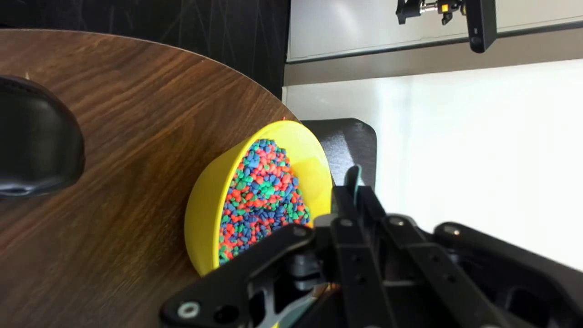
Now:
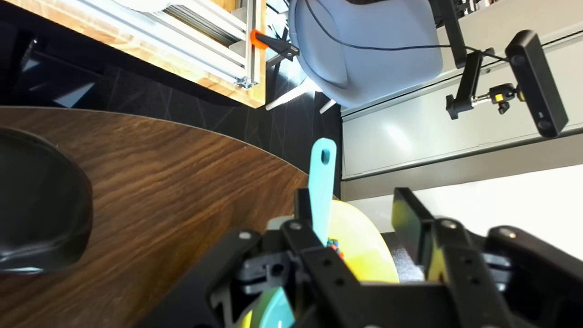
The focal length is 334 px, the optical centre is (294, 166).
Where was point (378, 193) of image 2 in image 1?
[321, 79]
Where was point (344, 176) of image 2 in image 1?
[289, 59]
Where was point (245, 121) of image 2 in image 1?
out of view
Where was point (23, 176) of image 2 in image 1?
[26, 123]
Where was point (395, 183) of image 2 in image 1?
[338, 71]
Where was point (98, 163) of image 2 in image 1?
[67, 86]
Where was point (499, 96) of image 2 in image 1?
[445, 7]
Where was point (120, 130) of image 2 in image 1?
[81, 51]
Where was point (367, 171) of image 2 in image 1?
[312, 56]
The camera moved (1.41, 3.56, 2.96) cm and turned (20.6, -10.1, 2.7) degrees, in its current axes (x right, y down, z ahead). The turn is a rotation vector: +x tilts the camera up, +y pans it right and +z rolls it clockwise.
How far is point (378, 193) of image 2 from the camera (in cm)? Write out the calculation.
Match in image 1: (321, 79)
Lens distortion: small
Corrected for the turn = (321, 79) rotated by (-20.6, 10.1, -2.7) degrees = (379, 198)
Disparity in y = 198 - 193 = 5 px, too small to triangulate
Depth by eye: about 214.2 cm
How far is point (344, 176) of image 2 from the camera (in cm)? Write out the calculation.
Match in image 1: (289, 59)
Lens distortion: small
Corrected for the turn = (289, 59) rotated by (-20.6, 10.1, -2.7) degrees = (346, 181)
Disparity in y = 181 - 176 = 5 px, too small to triangulate
Depth by eye: about 234.6 cm
